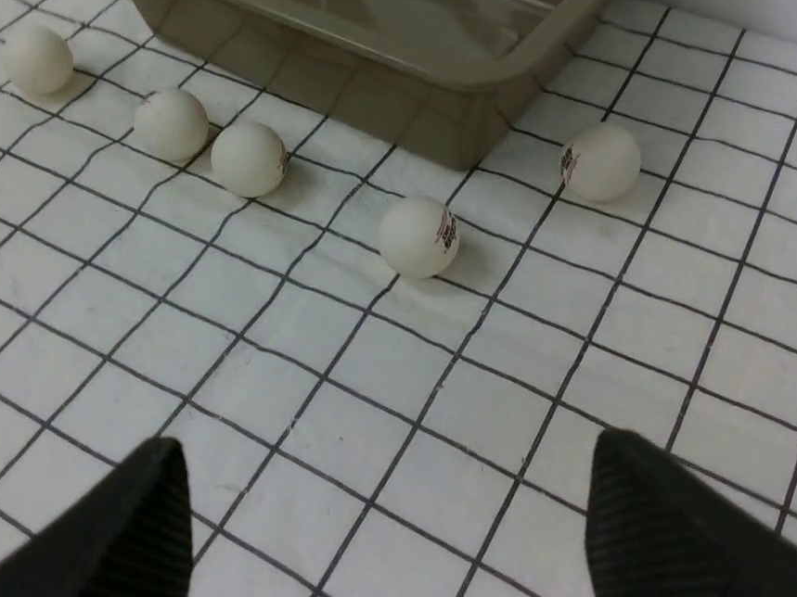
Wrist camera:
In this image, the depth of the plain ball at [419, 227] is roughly 39.1cm.
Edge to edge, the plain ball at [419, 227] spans 3.8cm.
